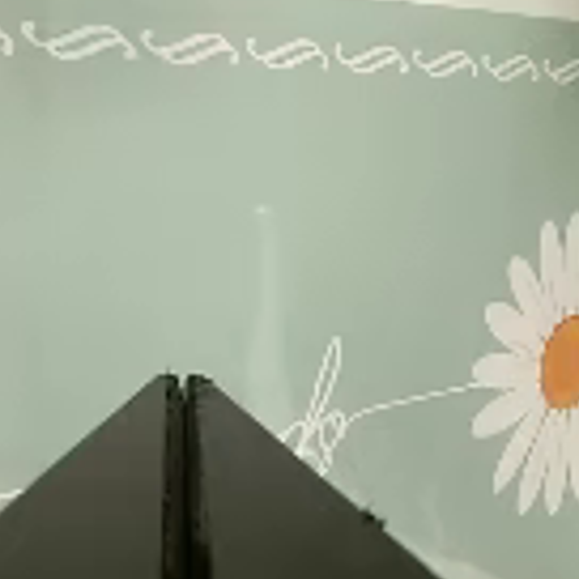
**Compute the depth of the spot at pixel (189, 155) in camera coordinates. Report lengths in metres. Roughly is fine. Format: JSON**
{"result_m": 0.28}

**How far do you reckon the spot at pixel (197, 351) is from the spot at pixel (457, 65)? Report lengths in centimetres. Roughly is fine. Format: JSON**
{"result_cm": 14}

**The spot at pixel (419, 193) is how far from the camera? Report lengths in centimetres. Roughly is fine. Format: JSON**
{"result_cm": 35}

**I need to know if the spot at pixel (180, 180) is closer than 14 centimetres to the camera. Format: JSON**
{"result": false}

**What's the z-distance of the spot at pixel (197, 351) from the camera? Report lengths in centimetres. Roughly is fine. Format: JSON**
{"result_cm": 30}

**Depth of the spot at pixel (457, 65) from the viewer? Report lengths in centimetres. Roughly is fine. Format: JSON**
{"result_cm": 35}

